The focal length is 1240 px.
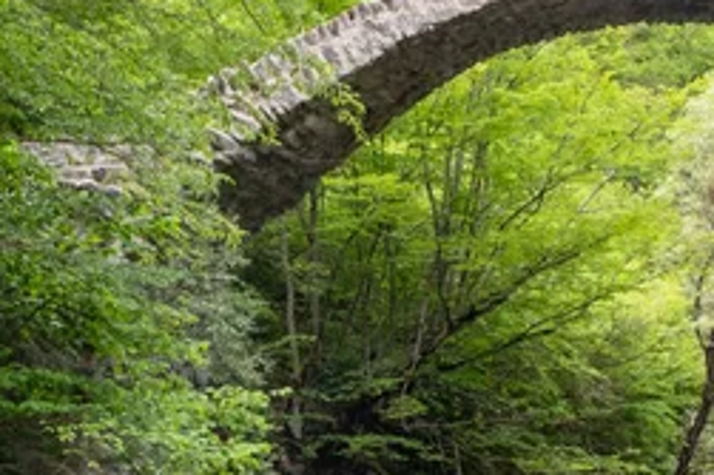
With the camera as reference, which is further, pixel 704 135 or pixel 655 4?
pixel 704 135

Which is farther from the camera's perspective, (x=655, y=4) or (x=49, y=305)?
(x=655, y=4)

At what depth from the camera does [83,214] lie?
264 inches

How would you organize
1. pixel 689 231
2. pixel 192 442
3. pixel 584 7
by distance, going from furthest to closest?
pixel 689 231
pixel 584 7
pixel 192 442

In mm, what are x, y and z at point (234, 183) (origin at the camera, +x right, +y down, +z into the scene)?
(-930, -407, 9394)

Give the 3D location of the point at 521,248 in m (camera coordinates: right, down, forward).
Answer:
(1.50, 0.12, 11.69)

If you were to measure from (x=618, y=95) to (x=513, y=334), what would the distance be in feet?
8.39

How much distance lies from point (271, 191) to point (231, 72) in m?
1.15

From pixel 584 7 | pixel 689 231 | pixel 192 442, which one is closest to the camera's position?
pixel 192 442

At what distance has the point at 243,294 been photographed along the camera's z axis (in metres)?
9.70

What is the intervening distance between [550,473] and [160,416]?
7431 millimetres

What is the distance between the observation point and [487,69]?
11866 millimetres

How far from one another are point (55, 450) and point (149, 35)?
8.82 feet

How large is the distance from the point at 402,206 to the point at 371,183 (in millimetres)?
908

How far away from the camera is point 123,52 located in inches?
249

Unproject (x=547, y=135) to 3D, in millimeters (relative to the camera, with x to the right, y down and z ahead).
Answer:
(1743, -936, 11844)

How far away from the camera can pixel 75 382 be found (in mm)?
6655

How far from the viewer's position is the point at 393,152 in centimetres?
1168

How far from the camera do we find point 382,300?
13088mm

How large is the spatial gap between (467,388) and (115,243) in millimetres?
6797

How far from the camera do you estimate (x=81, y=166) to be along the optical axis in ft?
25.4

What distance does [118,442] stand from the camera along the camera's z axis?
21.5 feet

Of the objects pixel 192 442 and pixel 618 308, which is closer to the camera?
pixel 192 442
